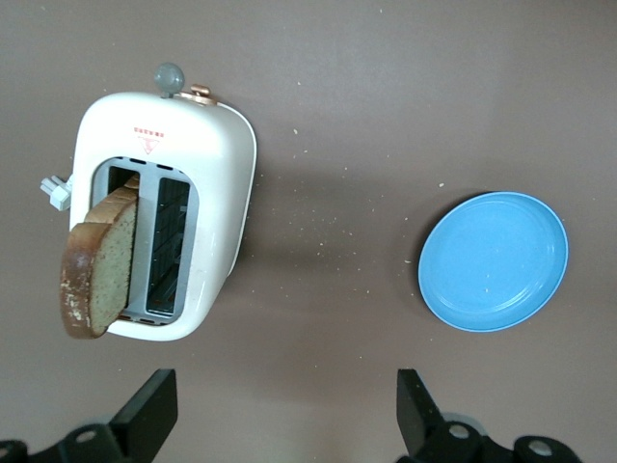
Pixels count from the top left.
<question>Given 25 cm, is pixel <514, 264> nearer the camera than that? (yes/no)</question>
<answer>no</answer>
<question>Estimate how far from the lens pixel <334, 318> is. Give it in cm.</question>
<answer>53.5 cm</answer>
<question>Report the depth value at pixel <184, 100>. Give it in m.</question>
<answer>0.311 m</answer>
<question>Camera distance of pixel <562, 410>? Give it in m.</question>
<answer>0.595 m</answer>
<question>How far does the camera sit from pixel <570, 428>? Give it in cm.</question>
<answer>60.6 cm</answer>
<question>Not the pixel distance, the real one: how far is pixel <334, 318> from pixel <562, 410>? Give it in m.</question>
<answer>0.409 m</answer>
